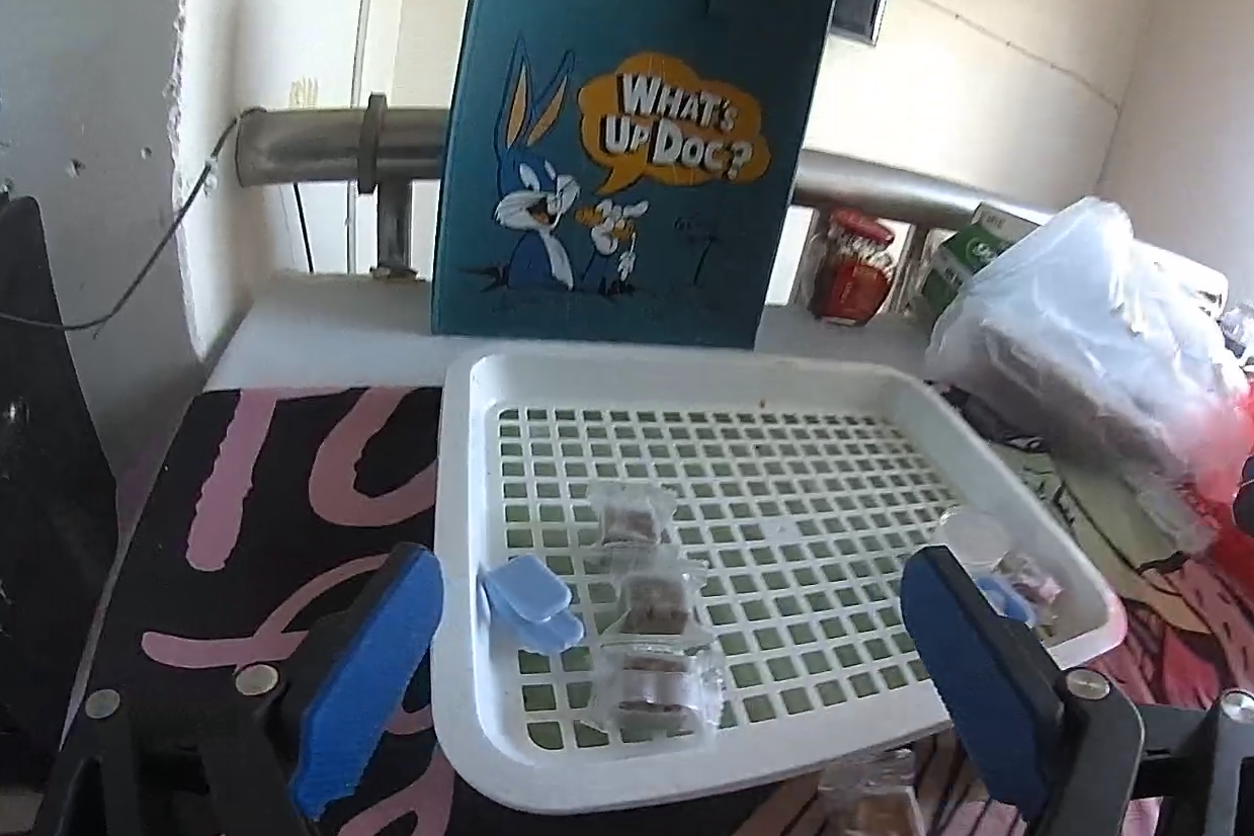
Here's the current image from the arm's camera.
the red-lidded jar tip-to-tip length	10.5 cm
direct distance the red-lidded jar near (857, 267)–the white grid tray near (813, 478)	28.0 cm
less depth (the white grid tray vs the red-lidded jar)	the white grid tray
